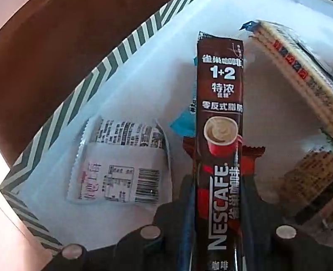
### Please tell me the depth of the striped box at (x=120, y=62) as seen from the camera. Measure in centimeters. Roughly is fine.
19 cm

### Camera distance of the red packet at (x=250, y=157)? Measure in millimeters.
149 mm

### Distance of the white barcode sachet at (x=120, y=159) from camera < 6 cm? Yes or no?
no

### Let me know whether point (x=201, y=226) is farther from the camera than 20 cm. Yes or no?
no

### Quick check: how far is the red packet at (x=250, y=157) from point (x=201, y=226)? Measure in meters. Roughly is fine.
0.06 m

